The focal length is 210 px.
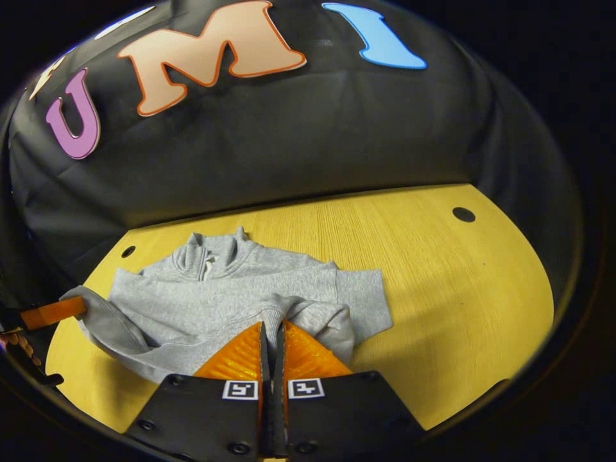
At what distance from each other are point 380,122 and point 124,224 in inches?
30.79

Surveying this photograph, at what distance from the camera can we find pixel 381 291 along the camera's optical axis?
0.226 m

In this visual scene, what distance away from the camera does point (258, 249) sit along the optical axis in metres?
0.316

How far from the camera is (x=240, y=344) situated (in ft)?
0.324

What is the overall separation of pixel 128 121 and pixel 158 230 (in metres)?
0.354

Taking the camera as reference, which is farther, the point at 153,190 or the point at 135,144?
the point at 153,190

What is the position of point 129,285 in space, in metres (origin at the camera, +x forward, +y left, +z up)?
(0.248, 0.310, -0.111)

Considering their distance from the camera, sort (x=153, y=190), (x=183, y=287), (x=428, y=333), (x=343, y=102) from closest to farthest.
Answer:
(x=428, y=333) → (x=183, y=287) → (x=343, y=102) → (x=153, y=190)

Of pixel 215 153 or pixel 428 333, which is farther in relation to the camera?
pixel 215 153

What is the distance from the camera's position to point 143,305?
0.226 m

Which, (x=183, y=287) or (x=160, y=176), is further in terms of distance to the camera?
(x=160, y=176)

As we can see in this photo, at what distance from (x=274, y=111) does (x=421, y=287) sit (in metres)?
0.420

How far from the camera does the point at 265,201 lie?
45.7 cm

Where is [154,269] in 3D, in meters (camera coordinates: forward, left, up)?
(0.308, 0.291, -0.085)

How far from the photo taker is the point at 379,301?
0.217m

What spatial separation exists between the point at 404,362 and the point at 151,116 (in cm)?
63.7

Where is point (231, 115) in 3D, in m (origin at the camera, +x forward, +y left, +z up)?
(0.332, 0.141, 0.268)

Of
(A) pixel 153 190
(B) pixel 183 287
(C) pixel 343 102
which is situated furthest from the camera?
(A) pixel 153 190

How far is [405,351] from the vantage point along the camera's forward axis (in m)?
0.169

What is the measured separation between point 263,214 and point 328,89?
1.103 ft

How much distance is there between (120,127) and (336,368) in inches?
23.72

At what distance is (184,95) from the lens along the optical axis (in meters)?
0.277

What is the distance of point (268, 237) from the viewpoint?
0.373m
